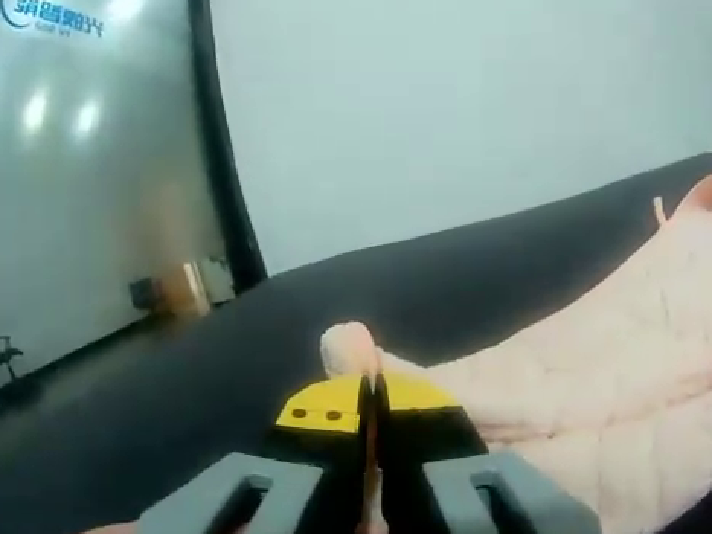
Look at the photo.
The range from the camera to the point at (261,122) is 651 millimetres.
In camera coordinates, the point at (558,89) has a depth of 518 millimetres.
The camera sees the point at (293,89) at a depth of 622 millimetres.
